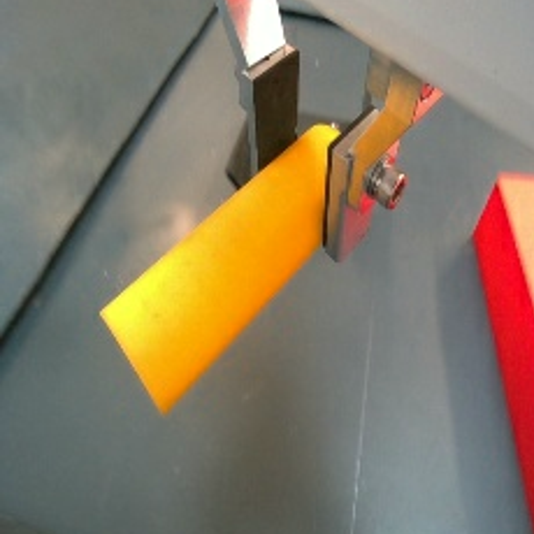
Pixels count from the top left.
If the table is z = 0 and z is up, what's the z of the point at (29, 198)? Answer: Its height is 3.1 cm.
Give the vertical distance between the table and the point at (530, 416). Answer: Its height is 2.2 cm.
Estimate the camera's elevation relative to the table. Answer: The camera is at 22.6 cm.
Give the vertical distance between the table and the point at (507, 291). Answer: It's 2.8 cm up.
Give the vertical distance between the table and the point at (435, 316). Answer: Its height is 0.0 cm.
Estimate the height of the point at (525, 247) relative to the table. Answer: It's 5.0 cm up.
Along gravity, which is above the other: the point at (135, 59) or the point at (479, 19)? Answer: It's the point at (479, 19).
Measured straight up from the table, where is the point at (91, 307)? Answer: It's 0.0 cm up.
